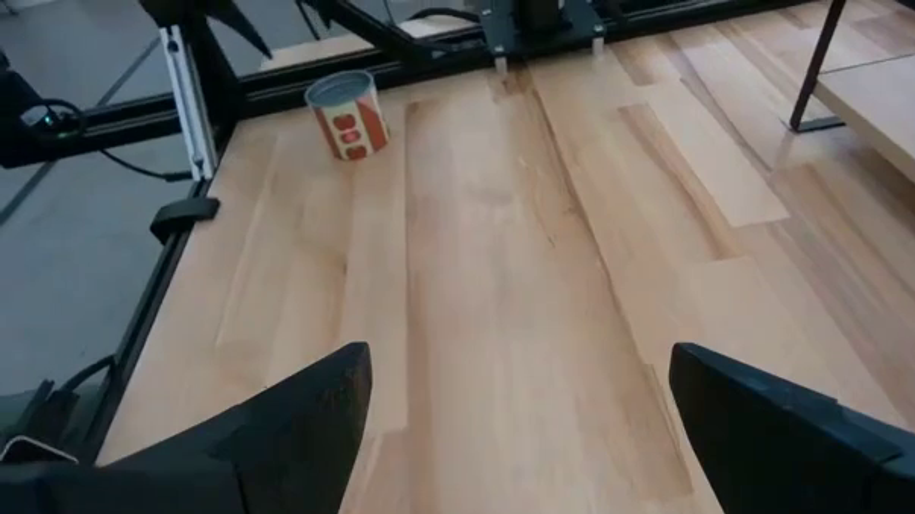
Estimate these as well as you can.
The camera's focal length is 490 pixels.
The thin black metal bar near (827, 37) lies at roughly 343 mm from the camera.
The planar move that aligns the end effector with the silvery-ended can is 138 mm to the left and 52 mm up.
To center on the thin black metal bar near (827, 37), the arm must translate right.
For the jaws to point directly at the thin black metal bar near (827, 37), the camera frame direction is up.
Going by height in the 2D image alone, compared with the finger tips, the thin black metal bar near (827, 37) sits higher.
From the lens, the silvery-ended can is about 448 mm away.
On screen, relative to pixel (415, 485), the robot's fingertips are higher.
